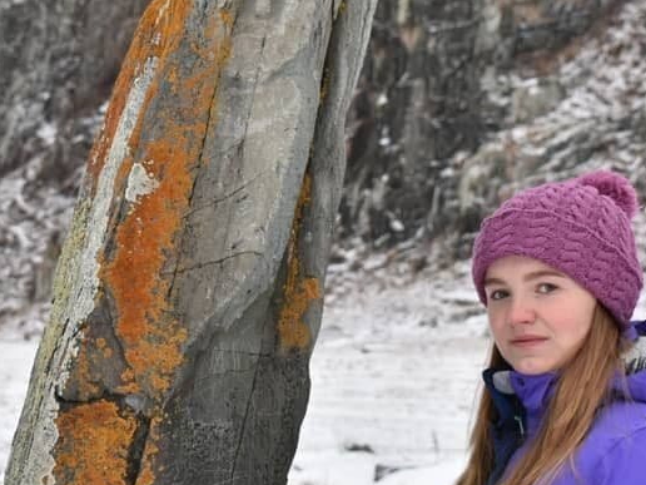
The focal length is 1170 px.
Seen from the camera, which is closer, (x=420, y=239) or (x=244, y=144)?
(x=244, y=144)

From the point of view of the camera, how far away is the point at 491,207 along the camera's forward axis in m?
21.8

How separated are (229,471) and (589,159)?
19.2 meters

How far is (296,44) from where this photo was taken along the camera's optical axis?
3.32 m

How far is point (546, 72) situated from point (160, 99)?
20891mm

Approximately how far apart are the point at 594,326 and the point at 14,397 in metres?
11.7

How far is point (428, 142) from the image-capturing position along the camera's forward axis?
23.8m

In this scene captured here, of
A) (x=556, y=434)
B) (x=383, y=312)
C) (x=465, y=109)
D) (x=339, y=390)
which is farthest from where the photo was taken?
(x=465, y=109)

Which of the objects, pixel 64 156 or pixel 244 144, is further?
pixel 64 156

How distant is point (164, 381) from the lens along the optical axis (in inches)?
124

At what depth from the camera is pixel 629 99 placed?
22.4 meters

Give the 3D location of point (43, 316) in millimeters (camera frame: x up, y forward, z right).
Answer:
(-1477, 23098, -5591)

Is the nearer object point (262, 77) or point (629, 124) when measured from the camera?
point (262, 77)

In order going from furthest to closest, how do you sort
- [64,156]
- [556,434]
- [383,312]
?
1. [64,156]
2. [383,312]
3. [556,434]

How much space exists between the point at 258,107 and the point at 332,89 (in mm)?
311

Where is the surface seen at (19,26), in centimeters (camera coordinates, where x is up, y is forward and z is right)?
(590, 3153, -831)

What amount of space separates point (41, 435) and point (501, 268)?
4.68ft

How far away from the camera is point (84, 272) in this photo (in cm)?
328

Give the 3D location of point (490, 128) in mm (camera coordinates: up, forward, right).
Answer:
(2265, 23324, 3312)

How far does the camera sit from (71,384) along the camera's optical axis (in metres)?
3.16

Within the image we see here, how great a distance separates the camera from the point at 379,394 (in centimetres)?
1275

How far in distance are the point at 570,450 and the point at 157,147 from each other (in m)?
1.52

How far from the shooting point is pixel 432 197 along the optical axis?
23.1m
